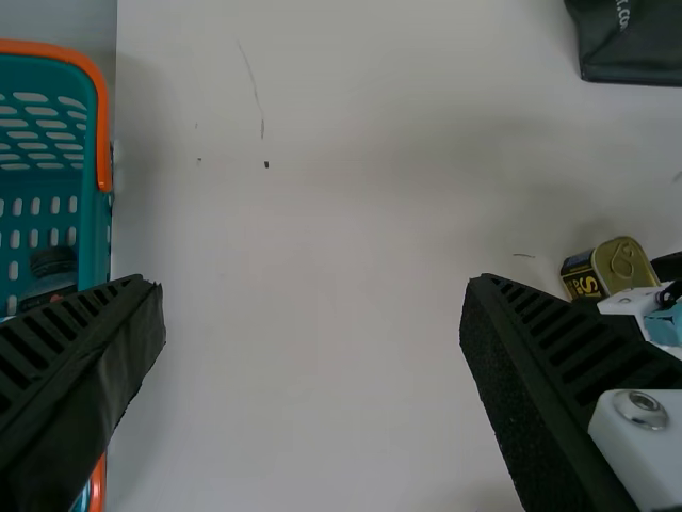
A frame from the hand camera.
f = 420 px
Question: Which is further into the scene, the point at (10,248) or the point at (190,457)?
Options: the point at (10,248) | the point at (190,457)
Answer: the point at (10,248)

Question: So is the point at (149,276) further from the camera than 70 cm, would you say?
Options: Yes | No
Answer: No

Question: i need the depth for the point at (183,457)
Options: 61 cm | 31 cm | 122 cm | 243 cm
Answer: 31 cm

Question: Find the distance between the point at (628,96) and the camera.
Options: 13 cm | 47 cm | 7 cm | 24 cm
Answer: 47 cm

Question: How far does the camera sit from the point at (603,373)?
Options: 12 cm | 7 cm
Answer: 7 cm

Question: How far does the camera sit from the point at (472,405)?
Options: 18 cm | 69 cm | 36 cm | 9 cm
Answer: 36 cm

